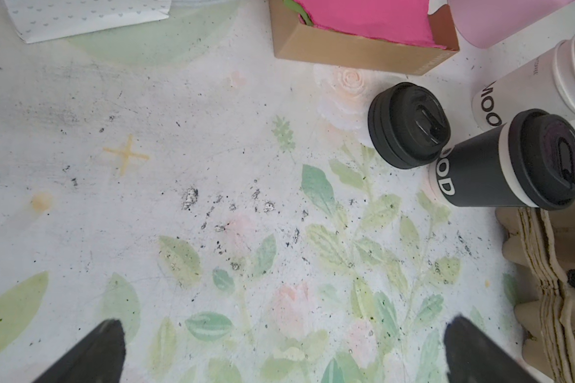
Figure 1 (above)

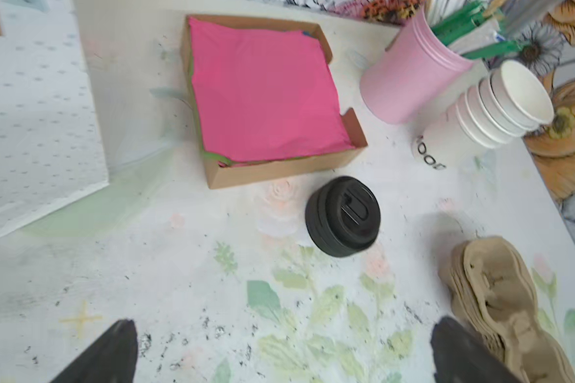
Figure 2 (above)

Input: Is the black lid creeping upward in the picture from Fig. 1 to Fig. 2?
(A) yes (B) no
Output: B
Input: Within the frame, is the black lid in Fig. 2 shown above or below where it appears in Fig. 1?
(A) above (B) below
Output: B
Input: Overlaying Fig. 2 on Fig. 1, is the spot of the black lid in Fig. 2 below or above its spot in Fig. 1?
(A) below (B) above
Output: A
